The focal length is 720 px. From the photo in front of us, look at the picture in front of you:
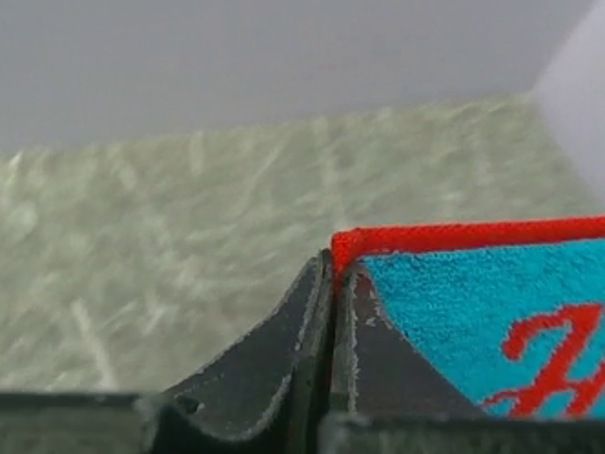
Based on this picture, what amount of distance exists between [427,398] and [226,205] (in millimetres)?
660

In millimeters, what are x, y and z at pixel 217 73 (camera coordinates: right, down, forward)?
(-83, -153, 714)

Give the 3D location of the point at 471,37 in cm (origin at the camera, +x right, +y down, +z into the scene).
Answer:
(20.2, -22.8, 83.2)

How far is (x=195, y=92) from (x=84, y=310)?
241 millimetres

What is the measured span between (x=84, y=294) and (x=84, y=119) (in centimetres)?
17.2

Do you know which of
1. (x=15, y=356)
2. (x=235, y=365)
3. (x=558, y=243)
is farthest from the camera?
(x=15, y=356)

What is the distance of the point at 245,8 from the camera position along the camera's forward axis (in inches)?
25.71

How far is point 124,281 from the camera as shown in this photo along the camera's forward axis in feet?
2.154

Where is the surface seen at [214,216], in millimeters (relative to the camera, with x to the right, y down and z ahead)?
(-86, -12, 720)

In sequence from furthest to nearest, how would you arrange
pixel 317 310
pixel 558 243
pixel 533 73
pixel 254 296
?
pixel 533 73, pixel 254 296, pixel 558 243, pixel 317 310

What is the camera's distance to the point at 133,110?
714 millimetres

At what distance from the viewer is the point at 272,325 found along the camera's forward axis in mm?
108

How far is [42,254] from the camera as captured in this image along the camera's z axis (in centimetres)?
64.8

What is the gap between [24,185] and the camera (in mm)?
681

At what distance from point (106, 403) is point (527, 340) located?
0.158 m

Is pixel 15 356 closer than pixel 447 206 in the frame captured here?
Yes

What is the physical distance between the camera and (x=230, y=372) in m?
0.089

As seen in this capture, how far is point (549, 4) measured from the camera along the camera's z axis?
84.0 cm

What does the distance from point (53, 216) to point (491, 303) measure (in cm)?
57.1

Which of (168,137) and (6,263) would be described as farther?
(168,137)

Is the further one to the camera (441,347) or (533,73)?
(533,73)

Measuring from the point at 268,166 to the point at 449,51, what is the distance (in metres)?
0.265

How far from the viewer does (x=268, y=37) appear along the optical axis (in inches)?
27.48
